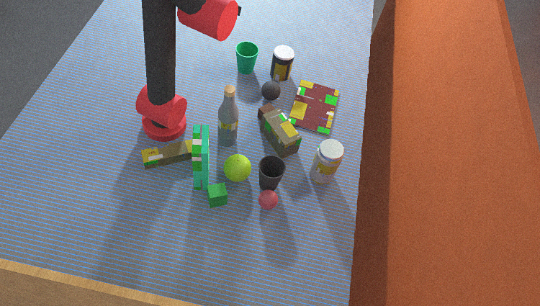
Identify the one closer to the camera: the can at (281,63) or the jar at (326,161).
jar
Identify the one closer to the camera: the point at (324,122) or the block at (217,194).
block at (217,194)
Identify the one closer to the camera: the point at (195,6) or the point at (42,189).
point at (195,6)
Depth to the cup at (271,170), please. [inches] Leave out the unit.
46.1
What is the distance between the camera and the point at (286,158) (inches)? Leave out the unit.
49.0
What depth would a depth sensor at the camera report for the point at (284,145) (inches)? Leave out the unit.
46.6
